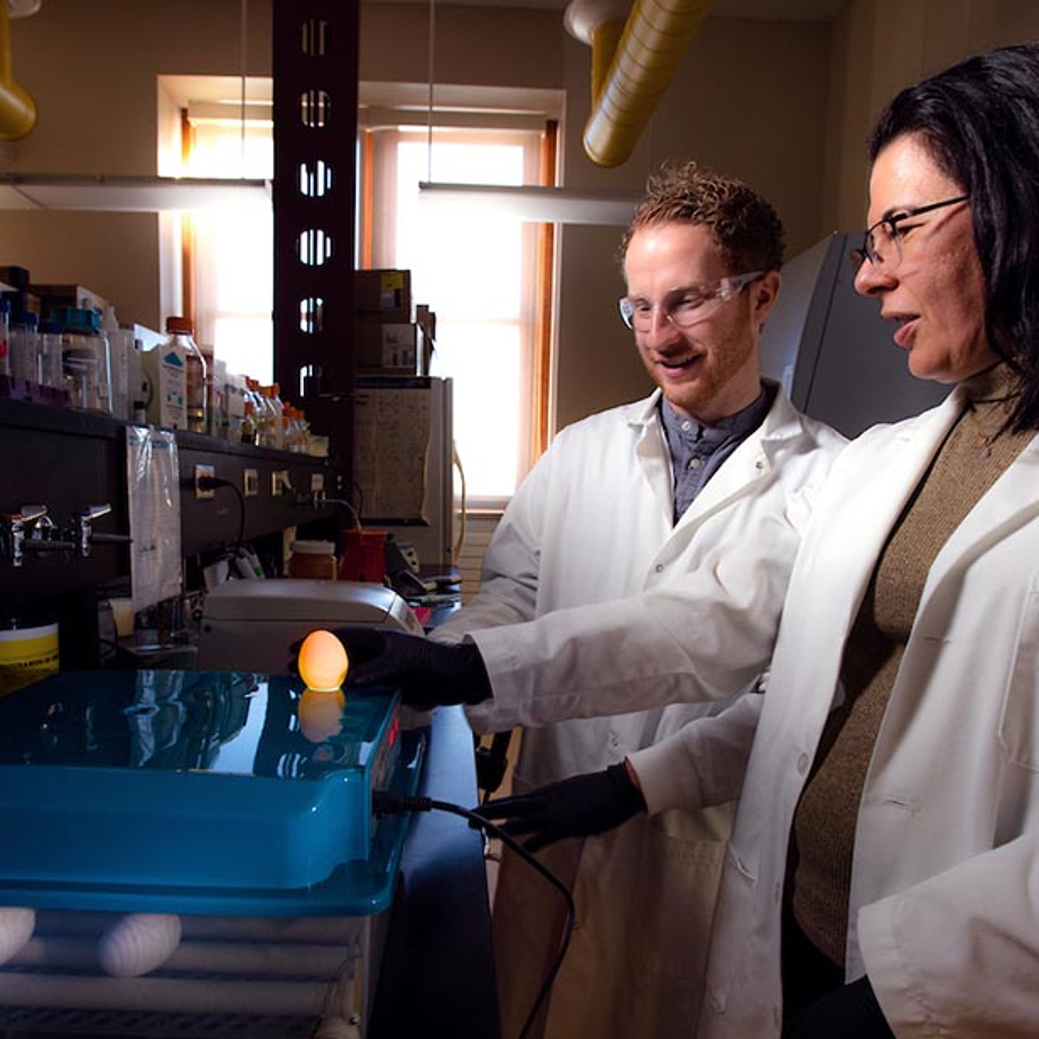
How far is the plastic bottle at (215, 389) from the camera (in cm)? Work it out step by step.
Edges: (215, 354), (219, 437)
Actual size ≈ 17.4 cm
Apparent size = √((219 − 215)² + (437 − 354)²) = 83 px
Focal length ≈ 860 px
Depth = focal length × actual size / apparent size = 860 × 17.4 / 83 = 180.3 cm
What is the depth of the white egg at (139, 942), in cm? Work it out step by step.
Edges: (99, 944), (179, 944)
Actual size ≈ 5.4 cm
Apparent size = 179 − 99 = 80 px
Depth = focal length × actual size / apparent size = 860 × 5.4 / 80 = 58.0 cm
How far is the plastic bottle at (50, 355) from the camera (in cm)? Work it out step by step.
Edges: (50, 330), (52, 390)
Actual size ≈ 7.5 cm
Apparent size = √((52 − 50)² + (390 − 330)²) = 60 px
Depth = focal length × actual size / apparent size = 860 × 7.5 / 60 = 107.5 cm
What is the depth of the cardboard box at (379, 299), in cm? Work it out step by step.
Edges: (353, 295), (412, 295)
Actual size ≈ 25.7 cm
Apparent size = 412 − 353 = 59 px
Depth = focal length × actual size / apparent size = 860 × 25.7 / 59 = 374.6 cm
